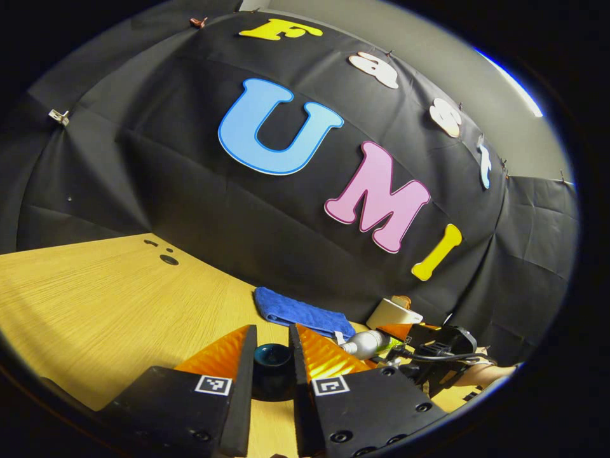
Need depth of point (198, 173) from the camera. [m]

0.527 metres.

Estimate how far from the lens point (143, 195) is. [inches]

19.2 inches.

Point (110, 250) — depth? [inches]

11.4 inches.

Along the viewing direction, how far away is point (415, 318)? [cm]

62.7 centimetres.

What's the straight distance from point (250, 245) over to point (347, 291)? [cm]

39.5 centimetres.

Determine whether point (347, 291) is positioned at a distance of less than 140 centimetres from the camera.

Yes.

